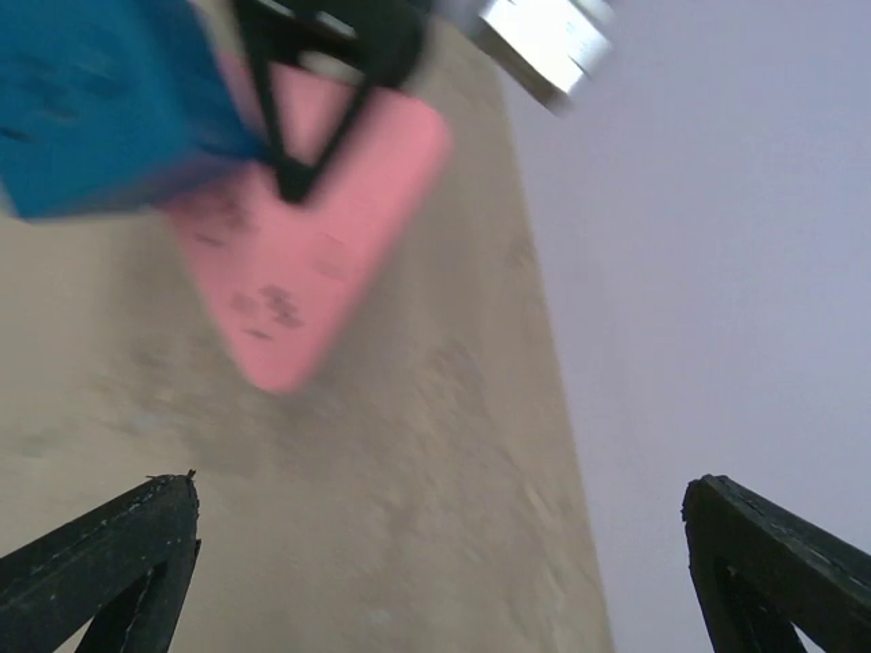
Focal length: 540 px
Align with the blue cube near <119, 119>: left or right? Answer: left
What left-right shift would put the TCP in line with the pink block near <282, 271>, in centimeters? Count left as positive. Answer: +6.3
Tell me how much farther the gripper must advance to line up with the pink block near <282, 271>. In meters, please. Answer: 0.126
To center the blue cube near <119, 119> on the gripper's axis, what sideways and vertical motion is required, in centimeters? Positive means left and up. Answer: (+8.7, +5.9)
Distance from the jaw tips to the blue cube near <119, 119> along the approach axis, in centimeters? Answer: 8.0
